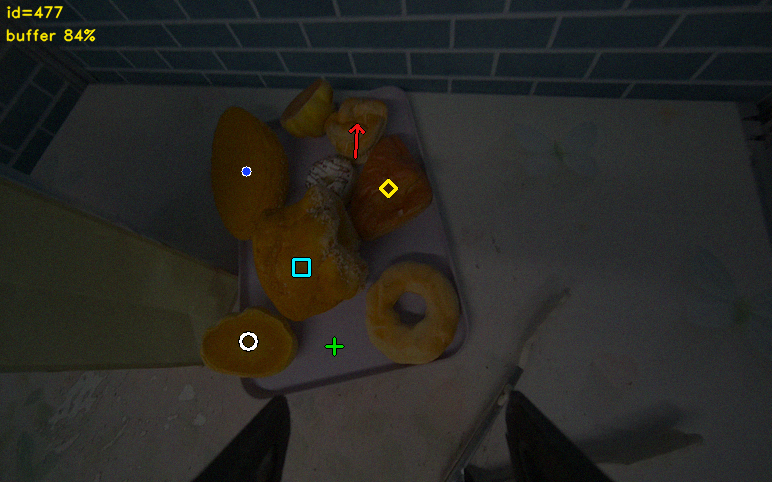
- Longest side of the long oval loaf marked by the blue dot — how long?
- around 15.9 cm
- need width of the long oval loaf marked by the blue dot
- Roughly 10.3 cm.
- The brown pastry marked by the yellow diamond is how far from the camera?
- 33.0 cm.
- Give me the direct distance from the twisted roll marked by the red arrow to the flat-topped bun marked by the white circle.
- Straight line: 28.0 cm.
